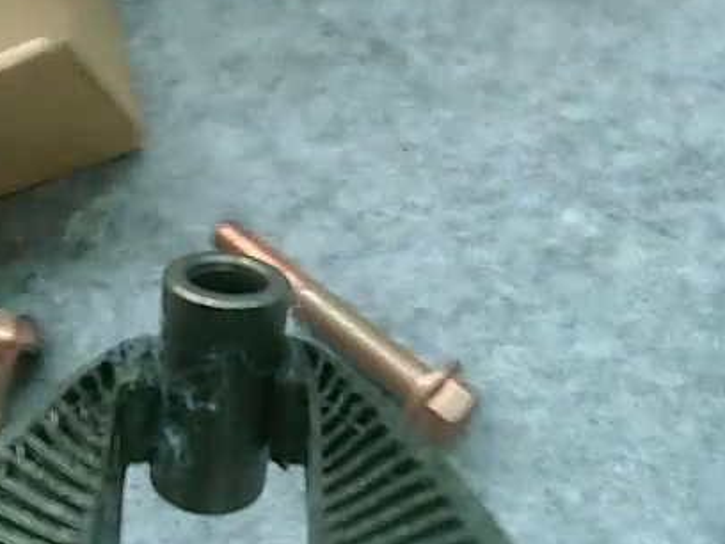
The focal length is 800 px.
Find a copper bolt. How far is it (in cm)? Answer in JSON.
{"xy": [439, 399], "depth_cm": 16.7}
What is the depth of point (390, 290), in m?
0.19
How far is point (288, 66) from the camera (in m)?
0.22
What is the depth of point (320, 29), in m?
0.22
